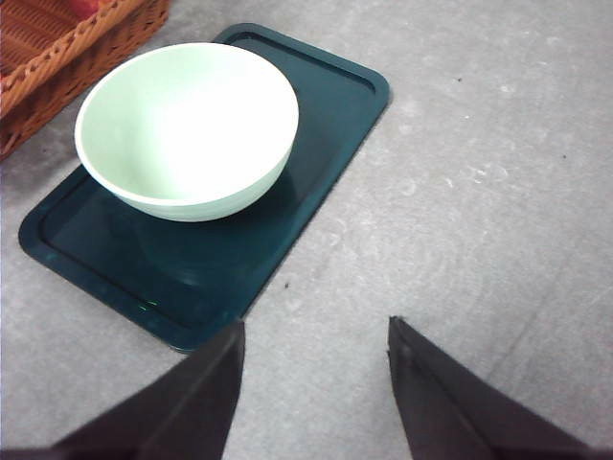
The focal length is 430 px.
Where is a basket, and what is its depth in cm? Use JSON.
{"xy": [54, 53], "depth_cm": 28.8}
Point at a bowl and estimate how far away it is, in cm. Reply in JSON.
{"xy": [186, 131], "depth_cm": 31.6}
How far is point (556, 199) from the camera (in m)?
0.318
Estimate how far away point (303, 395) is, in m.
0.248
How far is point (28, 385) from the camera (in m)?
0.246
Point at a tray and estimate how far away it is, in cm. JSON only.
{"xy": [179, 278], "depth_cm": 27.7}
